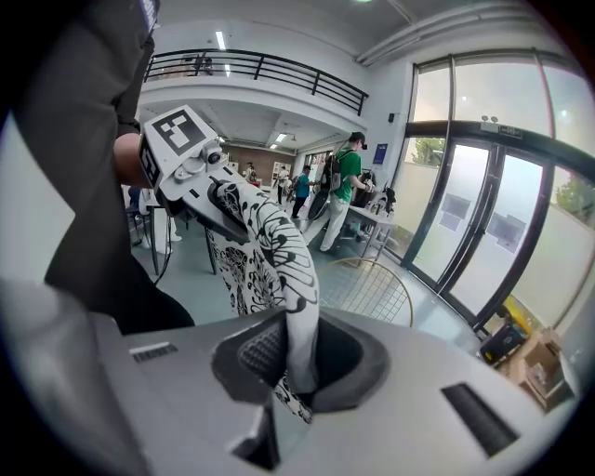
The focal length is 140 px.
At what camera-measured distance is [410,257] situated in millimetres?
2108

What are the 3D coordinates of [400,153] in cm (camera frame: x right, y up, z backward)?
(206.5, 168.7, -226.8)

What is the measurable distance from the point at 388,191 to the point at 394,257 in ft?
4.192

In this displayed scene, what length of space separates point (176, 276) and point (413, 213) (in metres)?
3.606

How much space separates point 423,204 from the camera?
1963mm

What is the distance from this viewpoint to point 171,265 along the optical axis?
1.239 metres

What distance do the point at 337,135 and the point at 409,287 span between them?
4.481 m

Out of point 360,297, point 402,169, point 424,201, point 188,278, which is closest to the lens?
point 188,278

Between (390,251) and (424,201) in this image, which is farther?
(390,251)

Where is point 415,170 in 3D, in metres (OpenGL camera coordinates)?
(2.195, 1.245, -2.075)

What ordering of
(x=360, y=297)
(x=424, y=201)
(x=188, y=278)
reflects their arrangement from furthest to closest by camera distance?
(x=424, y=201) > (x=360, y=297) > (x=188, y=278)

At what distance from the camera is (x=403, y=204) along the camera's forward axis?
7.683 ft

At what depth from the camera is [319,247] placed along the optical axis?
2.399 meters

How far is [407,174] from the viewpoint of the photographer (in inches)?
87.76

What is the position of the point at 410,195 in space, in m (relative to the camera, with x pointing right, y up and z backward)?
(2.107, 0.768, -2.204)

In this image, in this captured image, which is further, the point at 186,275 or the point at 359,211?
the point at 359,211

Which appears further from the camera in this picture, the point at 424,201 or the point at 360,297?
the point at 424,201

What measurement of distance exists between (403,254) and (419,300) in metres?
1.077

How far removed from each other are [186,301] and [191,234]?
4.327 feet

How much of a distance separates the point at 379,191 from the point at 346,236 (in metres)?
1.051

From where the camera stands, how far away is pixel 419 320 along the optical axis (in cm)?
117.3

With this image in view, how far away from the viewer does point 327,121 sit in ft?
8.588

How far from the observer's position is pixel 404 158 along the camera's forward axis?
7.394ft
